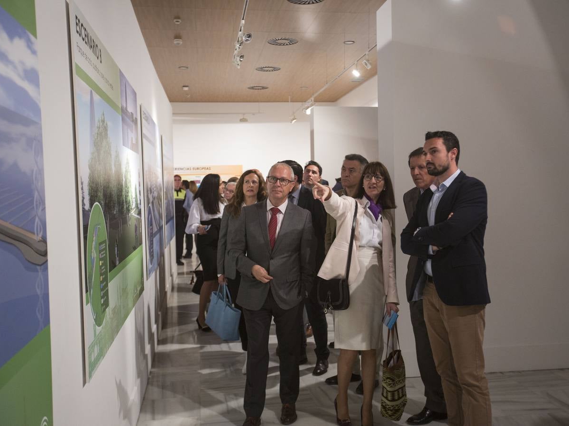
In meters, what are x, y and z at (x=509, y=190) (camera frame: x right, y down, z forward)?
(1.99, -0.20, 4.39)

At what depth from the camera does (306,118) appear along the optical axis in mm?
16752

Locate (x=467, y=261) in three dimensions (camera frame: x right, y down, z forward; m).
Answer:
(1.01, 0.27, 2.75)

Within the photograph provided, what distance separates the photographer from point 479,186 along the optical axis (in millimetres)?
2750

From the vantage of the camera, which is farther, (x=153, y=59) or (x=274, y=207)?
(x=153, y=59)

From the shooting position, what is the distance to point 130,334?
3.43 m

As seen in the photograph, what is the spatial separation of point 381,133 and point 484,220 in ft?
6.24

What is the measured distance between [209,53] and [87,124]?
28.2ft

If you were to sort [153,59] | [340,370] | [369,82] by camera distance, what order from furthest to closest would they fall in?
[369,82] > [153,59] > [340,370]

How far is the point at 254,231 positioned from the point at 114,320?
1055mm

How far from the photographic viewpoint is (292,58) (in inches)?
428

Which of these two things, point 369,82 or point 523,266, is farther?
point 369,82

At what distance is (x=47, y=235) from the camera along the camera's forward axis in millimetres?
1583

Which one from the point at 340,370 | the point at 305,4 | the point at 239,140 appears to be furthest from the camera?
the point at 239,140

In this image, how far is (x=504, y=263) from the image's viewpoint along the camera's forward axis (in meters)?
4.39

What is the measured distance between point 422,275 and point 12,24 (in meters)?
2.55

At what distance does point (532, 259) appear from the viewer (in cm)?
441

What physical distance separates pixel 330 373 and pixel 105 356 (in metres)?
2.44

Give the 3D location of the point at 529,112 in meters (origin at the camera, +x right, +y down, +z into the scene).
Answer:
(2.18, -0.89, 4.41)

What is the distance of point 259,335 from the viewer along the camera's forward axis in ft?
11.0

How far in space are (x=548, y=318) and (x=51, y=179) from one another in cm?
430

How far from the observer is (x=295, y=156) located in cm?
1650

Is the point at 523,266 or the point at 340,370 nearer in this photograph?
the point at 340,370
